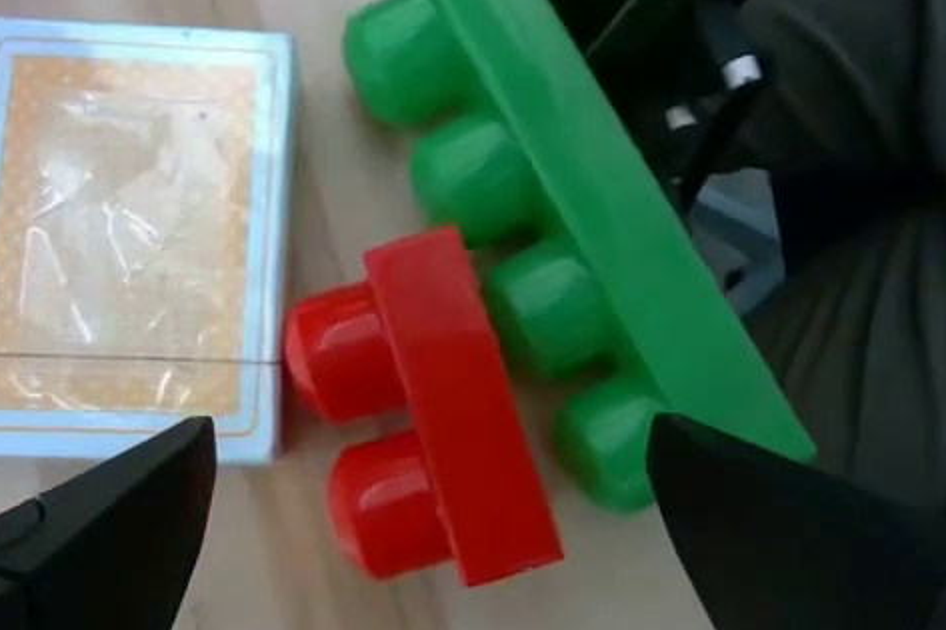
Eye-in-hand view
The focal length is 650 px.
### Looking at this wrist-camera photo, should the end effector go up or down to be pointed right at the orange card seen at <113, 233>?
Up.

### Is the gripper pointing at the long green brick seen at <583, 215> tightly enough, meaning within 20 mm? Write 1 for yes and 0 for no.
0

### How far to the side of the end effector does the orange card seen at <113, 233> lie? Answer in mm.
64 mm left.

### Forward distance along the gripper's axis, fingertips to the long green brick seen at <583, 215>? Answer in mm.
28 mm.

### Estimate how much forward motion is left before the fingertips draw level with the red brick seen at <421, 413>. Answer in mm.
8 mm.

### How far does the hand need to go straight ahead to be even with the orange card seen at <113, 233>? Answer in mm.
32 mm.

